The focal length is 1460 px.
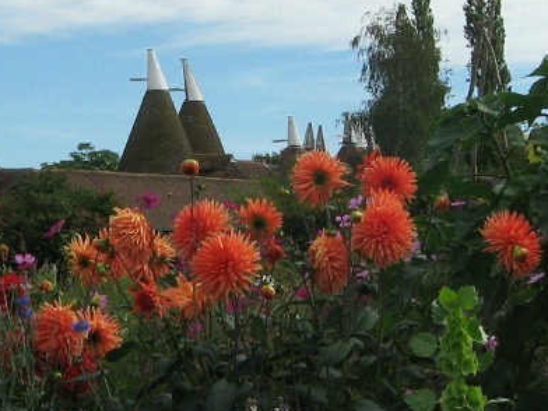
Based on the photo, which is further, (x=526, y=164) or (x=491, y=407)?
(x=526, y=164)

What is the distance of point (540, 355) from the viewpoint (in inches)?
169

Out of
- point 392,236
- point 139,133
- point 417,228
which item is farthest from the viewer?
point 139,133

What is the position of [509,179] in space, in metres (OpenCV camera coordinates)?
(0.58, -0.07, 3.71)

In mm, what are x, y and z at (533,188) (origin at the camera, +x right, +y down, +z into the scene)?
(631, -44, 3670)

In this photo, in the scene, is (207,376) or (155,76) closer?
(207,376)

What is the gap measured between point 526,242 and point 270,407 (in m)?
0.74

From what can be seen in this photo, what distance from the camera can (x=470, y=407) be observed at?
245 centimetres

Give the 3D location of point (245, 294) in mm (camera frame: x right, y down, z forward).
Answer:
(-75, 227, 3765)

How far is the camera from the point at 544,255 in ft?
12.1

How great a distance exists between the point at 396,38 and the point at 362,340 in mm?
35499

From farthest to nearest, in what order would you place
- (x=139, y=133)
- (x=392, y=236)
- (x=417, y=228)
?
(x=139, y=133) > (x=417, y=228) > (x=392, y=236)

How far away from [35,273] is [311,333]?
957 mm

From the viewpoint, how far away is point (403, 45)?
3859 cm

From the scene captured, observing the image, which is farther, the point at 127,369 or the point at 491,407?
the point at 127,369

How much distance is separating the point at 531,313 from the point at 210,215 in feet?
2.75

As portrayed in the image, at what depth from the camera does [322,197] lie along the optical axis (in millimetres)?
3903

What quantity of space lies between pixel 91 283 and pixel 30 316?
0.19 m

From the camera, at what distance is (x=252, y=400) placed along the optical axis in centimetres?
328

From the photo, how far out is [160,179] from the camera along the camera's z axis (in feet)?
148

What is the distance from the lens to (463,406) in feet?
8.06

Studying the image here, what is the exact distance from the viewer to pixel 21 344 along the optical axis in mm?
3880

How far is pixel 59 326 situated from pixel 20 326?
41 centimetres
